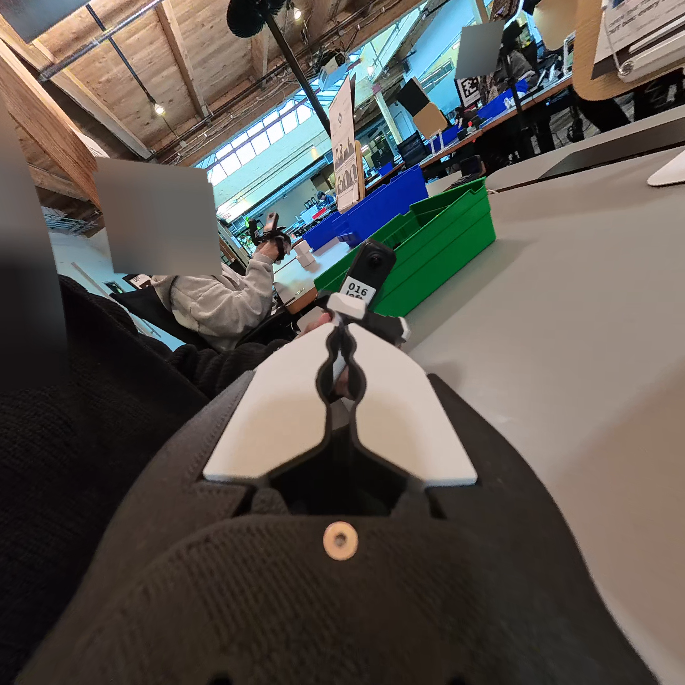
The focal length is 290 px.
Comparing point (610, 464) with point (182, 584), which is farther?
point (610, 464)

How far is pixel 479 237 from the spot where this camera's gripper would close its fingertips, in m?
0.44

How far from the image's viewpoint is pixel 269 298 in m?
1.07

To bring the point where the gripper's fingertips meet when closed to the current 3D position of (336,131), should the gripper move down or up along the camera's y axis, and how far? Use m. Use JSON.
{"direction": "up", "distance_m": 0.959}

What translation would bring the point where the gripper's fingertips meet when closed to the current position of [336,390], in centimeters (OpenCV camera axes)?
(-0.7, 6.3, 18.8)

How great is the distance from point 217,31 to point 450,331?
5634mm

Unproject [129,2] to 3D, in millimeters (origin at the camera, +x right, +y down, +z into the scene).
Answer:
(-2019, -3227, 2727)

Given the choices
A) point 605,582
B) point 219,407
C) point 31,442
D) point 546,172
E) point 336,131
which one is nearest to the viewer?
point 219,407

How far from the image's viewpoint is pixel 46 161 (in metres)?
3.68

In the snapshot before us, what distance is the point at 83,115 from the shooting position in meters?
3.50

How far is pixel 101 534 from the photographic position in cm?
19.6

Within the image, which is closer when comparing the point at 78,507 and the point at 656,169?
the point at 78,507

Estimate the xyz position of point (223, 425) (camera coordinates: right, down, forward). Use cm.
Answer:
(-3.2, 2.2, 7.7)

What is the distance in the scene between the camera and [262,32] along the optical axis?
4042 millimetres

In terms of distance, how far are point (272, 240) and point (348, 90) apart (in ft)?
2.26

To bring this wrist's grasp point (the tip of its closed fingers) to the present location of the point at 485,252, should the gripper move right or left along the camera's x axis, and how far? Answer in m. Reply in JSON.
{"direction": "right", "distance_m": 0.240}

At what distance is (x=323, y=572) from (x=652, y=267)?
1.236 feet

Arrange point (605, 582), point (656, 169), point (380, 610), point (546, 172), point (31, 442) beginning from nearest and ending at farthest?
point (380, 610), point (605, 582), point (31, 442), point (656, 169), point (546, 172)

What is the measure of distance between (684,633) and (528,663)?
15.5 centimetres

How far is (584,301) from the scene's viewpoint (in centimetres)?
27.9

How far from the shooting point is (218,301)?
1.07 metres

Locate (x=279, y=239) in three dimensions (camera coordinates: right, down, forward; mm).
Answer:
(-224, -368, 1025)

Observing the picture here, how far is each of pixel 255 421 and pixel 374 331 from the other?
0.17m

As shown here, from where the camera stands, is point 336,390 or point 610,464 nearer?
point 610,464

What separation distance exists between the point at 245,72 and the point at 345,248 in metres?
5.94

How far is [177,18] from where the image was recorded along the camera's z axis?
10.804ft

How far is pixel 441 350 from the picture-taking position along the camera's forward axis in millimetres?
348
